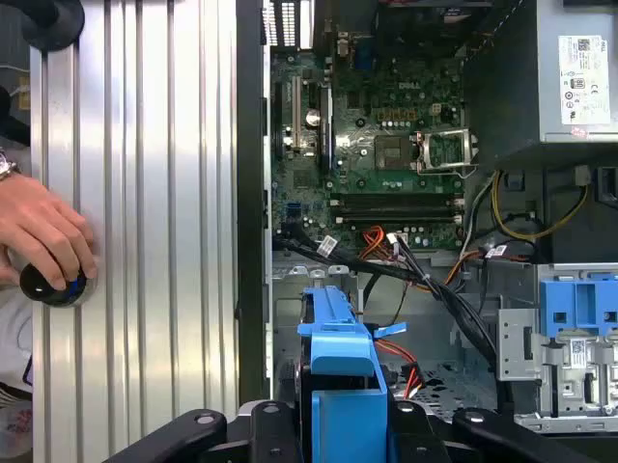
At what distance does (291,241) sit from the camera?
0.424m

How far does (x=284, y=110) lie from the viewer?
0.459 meters

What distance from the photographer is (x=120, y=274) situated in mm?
475

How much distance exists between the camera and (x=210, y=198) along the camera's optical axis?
480mm

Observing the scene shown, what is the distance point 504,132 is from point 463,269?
158mm

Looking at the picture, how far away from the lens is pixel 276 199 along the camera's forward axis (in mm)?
461

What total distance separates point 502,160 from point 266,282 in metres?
0.280

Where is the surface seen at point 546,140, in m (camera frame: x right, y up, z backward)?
(0.207, 0.083, -0.329)

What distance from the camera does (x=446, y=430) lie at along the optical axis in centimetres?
11.2

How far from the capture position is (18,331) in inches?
25.95

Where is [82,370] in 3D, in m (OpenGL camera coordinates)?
(-0.279, -0.168, -0.472)

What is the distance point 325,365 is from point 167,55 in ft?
1.608

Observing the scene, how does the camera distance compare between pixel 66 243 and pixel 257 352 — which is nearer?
pixel 257 352

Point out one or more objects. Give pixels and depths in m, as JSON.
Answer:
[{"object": "black knob", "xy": [52, 285], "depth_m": 0.413}, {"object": "caddy", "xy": [339, 347], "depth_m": 0.114}]

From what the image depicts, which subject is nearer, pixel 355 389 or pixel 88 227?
pixel 355 389

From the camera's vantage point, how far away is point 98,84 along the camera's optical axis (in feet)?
1.565

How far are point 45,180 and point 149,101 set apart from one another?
0.162 meters

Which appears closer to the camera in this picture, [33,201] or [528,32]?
[528,32]
